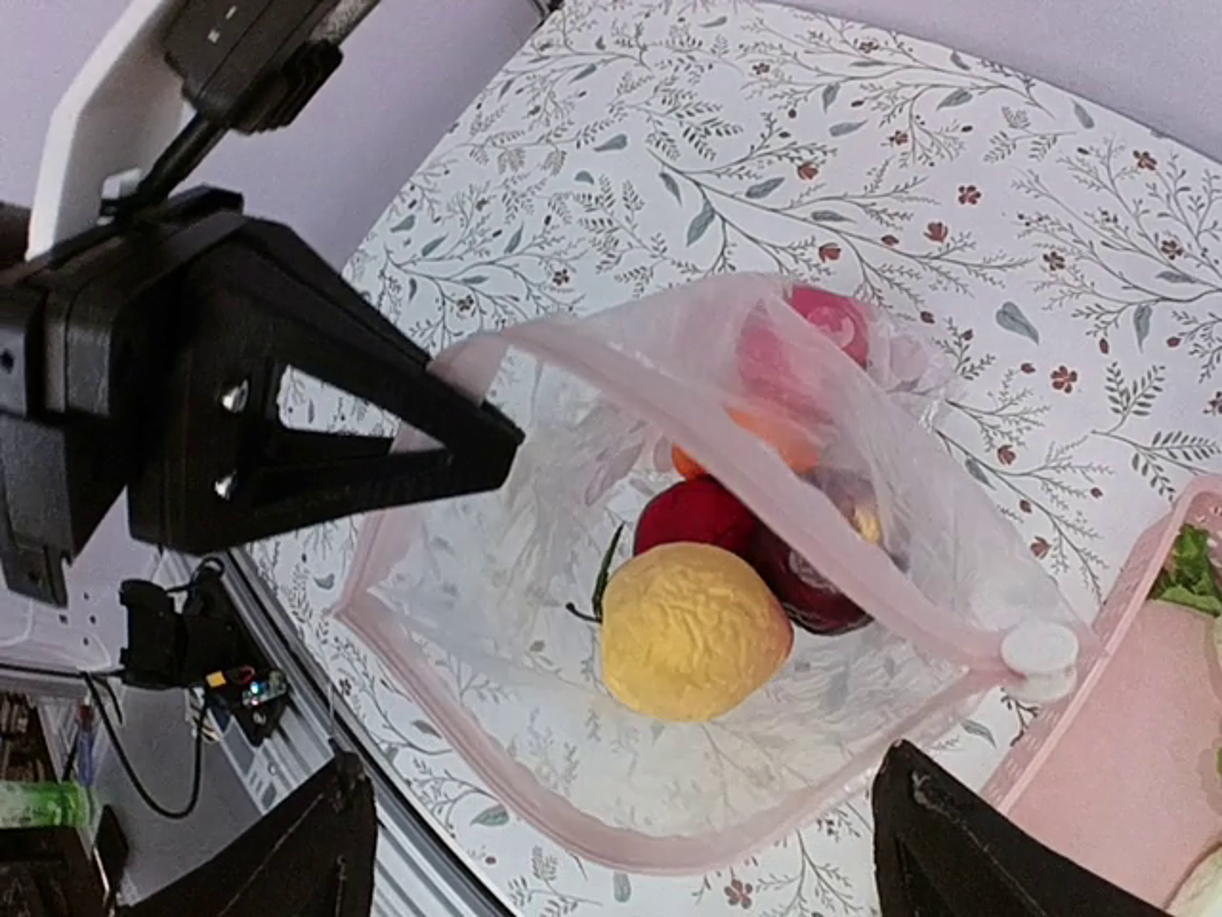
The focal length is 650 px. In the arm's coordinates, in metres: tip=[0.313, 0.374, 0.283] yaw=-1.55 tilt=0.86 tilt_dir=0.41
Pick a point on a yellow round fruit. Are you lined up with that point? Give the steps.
Yellow round fruit: pixel (692, 627)
Spot straight below the gripper: (824, 698)
Gap right in the picture ≈ -0.030 m
Gap up in the picture ≈ 0.036 m
Picture right, in the arm's axes = (cos(yaw), sin(yaw)) = (cos(-1.55), sin(-1.55)) = (0.021, -1.000)
Picture up, in the arm's axes = (-sin(yaw), cos(yaw)) = (1.000, 0.021)
Move = gap right * picture right + gap up * picture up = -0.030 * (0.021, -1.000) + 0.036 * (1.000, 0.021) = (0.035, 0.031) m
New position = tip + move = (0.313, 0.374) + (0.035, 0.031) = (0.348, 0.405) m
Distance to move = sqrt(0.035^2 + 0.031^2) = 0.047 m
Lined up (within 0.02 m)? 0.047 >= 0.02, so no
